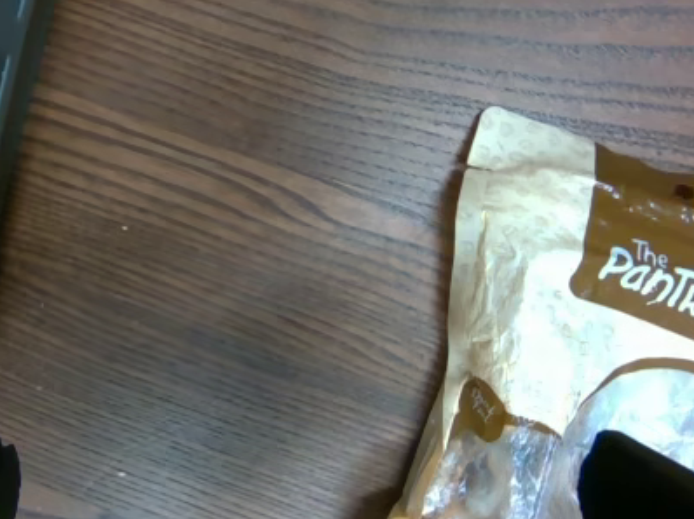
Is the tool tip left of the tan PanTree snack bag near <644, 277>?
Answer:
yep
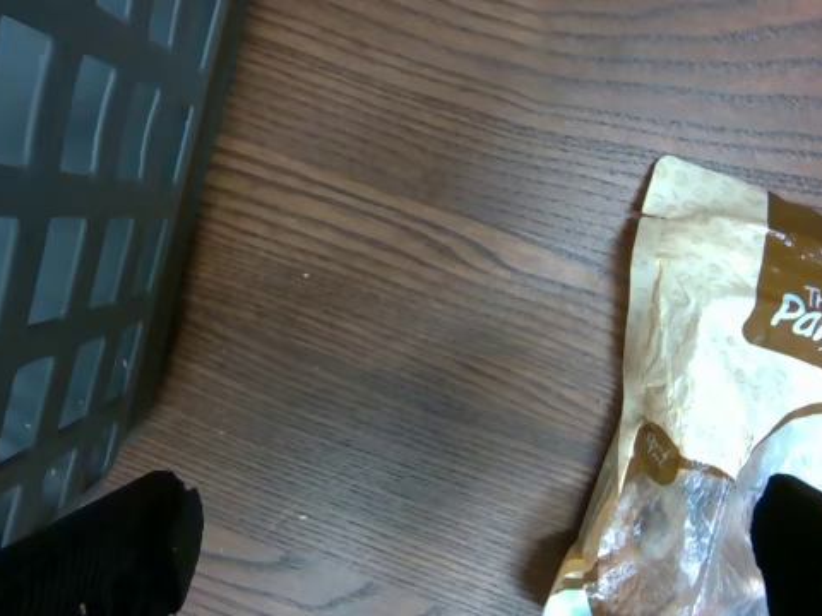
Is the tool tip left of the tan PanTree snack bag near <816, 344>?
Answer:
yep
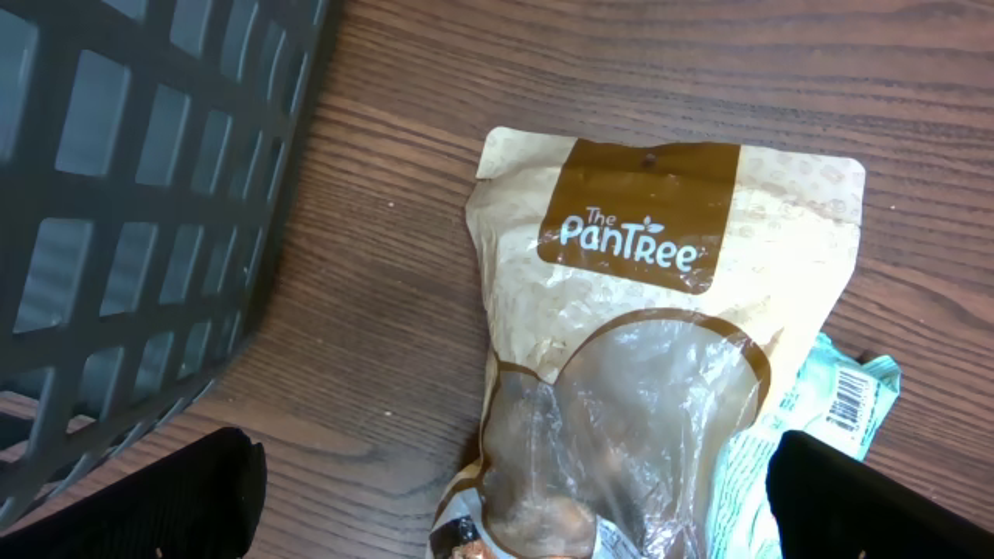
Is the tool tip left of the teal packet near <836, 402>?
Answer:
yep
